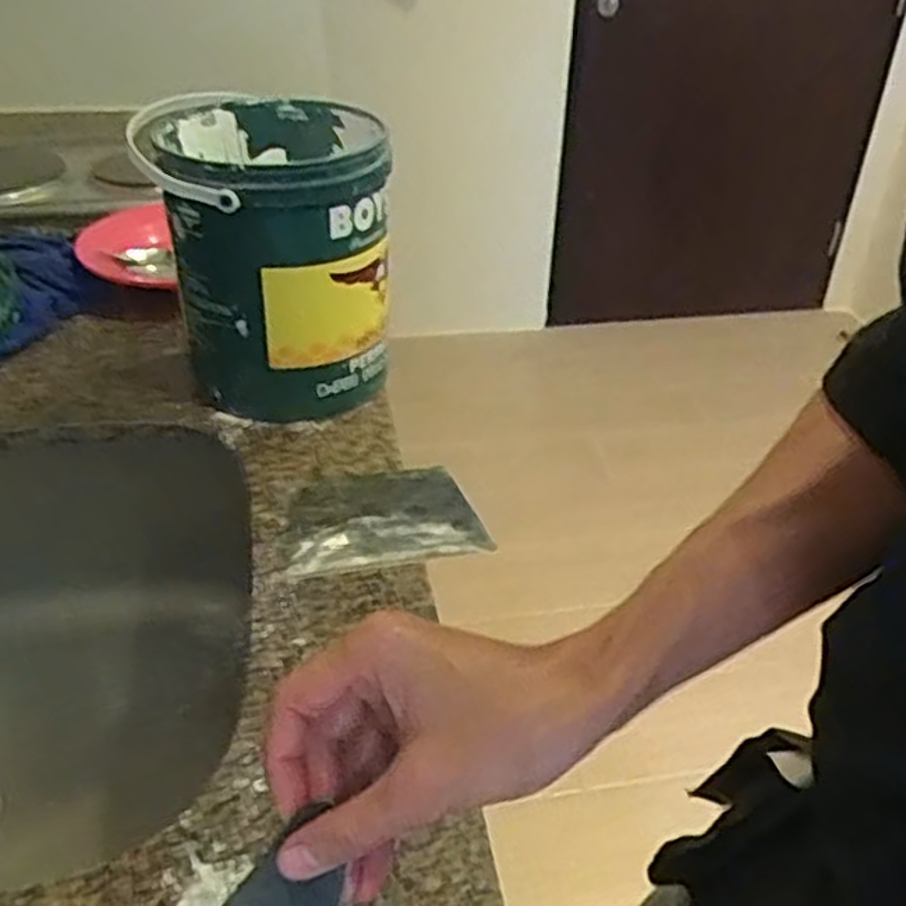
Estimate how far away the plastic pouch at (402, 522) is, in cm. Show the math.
Opposite edges: (283, 554), (485, 526)
True size ≈ 14.0 cm
Size in the image = √((485 − 283)² + (554 − 526)²) = 204 px
Focal length ≈ 880 px
Distance from the camera = focal length × true size ÷ size in the image = 880 × 14.0 ÷ 204 = 60.4 cm
